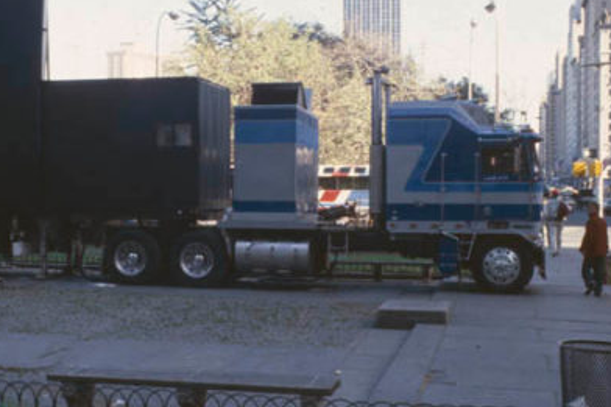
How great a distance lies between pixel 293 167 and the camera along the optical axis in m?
23.5

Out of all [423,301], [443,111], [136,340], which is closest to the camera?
[136,340]

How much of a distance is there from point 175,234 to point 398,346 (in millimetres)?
10533

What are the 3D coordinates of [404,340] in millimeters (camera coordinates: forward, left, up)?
(14835, -1350, -1880)

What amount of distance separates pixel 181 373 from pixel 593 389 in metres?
3.59

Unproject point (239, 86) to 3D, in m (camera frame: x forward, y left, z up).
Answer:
(55.07, 3.39, 5.96)

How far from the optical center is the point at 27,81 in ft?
77.3

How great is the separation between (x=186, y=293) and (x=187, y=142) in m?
3.53

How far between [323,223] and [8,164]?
7.16m

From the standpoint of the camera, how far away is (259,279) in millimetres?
26019

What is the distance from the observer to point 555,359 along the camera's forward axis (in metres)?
13.4

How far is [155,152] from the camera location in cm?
2358

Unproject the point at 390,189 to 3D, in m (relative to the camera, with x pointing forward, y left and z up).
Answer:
(22.94, -1.78, 0.29)

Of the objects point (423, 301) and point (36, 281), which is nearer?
point (423, 301)

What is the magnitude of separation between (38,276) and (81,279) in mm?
1147

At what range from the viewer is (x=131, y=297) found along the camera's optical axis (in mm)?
20758

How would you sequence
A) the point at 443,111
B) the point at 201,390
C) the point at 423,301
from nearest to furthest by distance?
the point at 201,390 → the point at 423,301 → the point at 443,111

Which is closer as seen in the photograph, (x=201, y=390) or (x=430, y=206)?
(x=201, y=390)

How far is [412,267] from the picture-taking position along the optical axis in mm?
26248

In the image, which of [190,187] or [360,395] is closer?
[360,395]

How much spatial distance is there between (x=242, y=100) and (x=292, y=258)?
1303 inches

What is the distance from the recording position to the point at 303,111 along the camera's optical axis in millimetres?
23809

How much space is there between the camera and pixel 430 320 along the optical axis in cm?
1634
